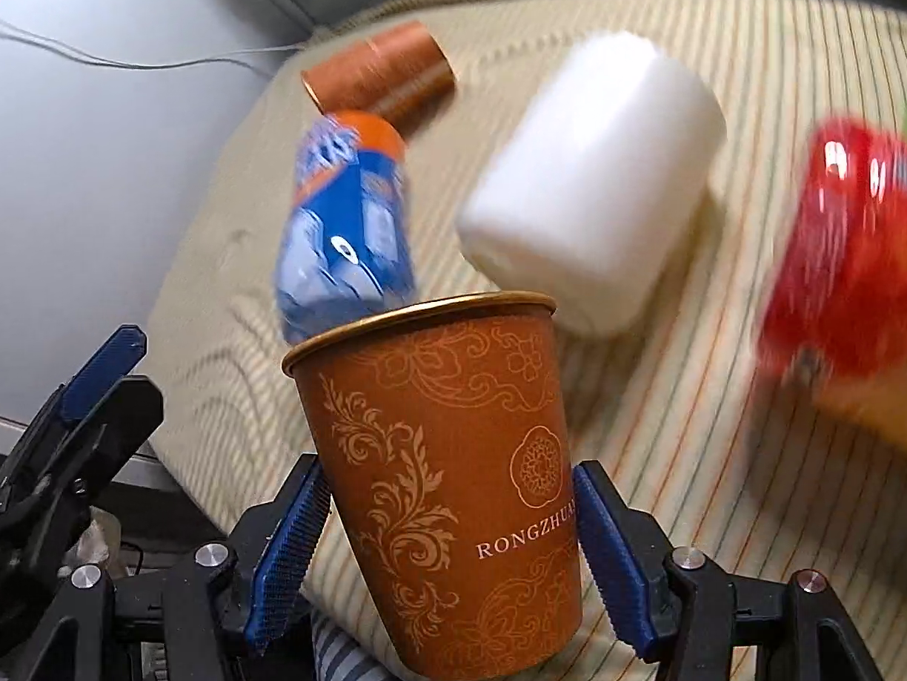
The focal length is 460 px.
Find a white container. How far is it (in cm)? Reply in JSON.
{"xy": [580, 210], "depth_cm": 11.9}
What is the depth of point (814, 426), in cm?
11.5
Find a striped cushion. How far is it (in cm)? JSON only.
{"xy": [777, 488], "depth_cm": 11.6}
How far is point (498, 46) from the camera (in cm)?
26.6
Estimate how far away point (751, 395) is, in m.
0.131
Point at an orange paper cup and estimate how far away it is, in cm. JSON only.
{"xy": [436, 418], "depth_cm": 8.5}
